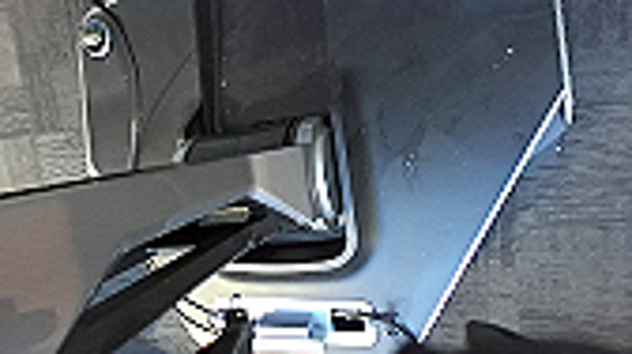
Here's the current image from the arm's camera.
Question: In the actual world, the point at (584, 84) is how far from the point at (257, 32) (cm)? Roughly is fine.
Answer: roughly 54 cm

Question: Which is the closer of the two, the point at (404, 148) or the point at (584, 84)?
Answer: the point at (404, 148)

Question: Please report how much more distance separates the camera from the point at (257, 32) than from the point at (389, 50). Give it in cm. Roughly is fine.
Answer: roughly 9 cm

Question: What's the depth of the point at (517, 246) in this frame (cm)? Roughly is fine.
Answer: roughly 61 cm

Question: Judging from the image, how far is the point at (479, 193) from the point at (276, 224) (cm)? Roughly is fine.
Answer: roughly 23 cm

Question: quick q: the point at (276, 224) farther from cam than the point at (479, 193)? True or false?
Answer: false

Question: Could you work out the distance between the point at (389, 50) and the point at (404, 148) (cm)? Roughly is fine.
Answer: roughly 12 cm

